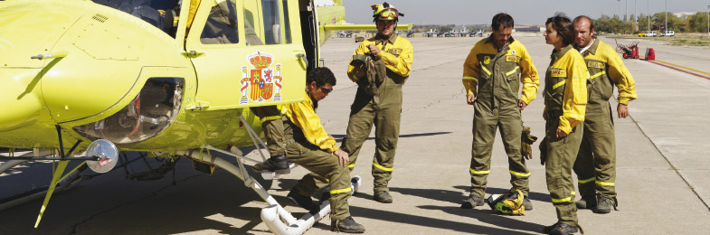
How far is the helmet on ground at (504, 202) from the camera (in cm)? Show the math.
Opposite edges: (488, 201), (523, 201)
Real span ~ 30.9 cm
Span in the image = 523 - 488 = 35 px
Focal length ~ 740 px
Distance = focal length * real span / span in the image = 740 * 30.9 / 35 = 653.3 cm
